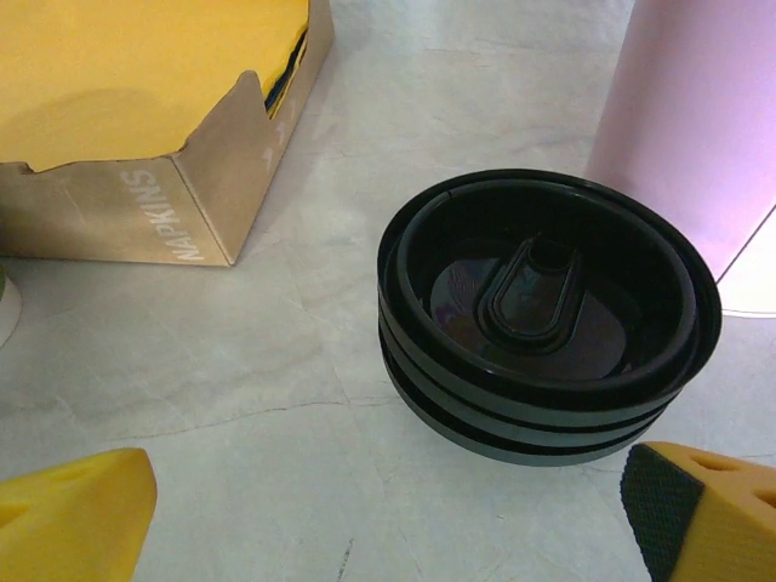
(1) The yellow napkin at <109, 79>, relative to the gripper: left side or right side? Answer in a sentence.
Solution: To grasp the yellow napkin at <109, 79>, the jaws have to slide left.
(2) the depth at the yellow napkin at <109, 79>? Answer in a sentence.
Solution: The yellow napkin at <109, 79> sits 24.3 cm from the camera.
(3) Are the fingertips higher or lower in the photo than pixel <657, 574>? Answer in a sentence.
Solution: The fingertips are higher in the photo.
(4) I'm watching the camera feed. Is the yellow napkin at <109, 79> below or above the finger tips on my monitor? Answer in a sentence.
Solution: The yellow napkin at <109, 79> appears above the finger tips in the picture.
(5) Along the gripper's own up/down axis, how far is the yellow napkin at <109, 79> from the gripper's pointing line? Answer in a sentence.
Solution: To line the gripper up with the yellow napkin at <109, 79> in its own frame, it must move 6.4 cm up.
